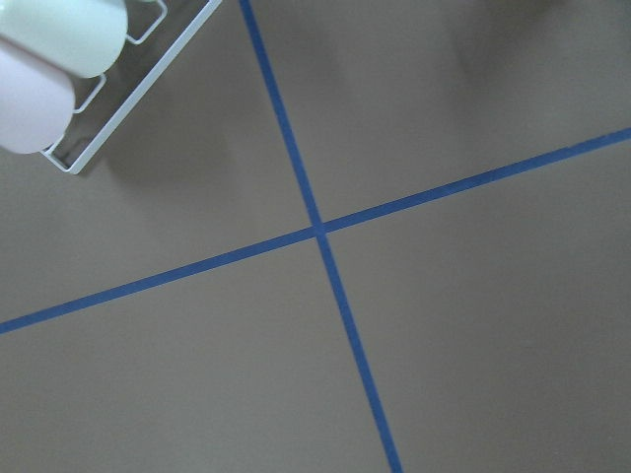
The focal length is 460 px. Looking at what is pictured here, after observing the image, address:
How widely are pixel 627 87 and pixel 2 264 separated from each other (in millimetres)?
603

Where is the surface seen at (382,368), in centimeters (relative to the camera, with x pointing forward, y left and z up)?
(41.2, -6.0, -11.7)

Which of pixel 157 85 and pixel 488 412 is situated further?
pixel 157 85

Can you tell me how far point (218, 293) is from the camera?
0.42 m

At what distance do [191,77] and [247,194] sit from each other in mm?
124

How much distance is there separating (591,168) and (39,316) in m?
0.53

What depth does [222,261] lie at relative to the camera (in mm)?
423

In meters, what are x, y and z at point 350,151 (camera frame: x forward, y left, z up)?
(0.423, -0.032, 0.081)

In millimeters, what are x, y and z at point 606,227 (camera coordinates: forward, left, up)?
(409, -261, 10)

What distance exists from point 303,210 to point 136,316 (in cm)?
18.3

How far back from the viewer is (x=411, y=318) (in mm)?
413

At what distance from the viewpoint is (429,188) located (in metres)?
0.42

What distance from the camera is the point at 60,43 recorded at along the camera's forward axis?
1.043 ft

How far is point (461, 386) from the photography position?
408mm

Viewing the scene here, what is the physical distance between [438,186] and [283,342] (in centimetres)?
20.0

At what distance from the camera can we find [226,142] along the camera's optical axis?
0.43m

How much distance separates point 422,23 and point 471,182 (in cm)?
15.7

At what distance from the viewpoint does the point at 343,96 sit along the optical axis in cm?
42.6

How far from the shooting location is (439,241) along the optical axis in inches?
16.37
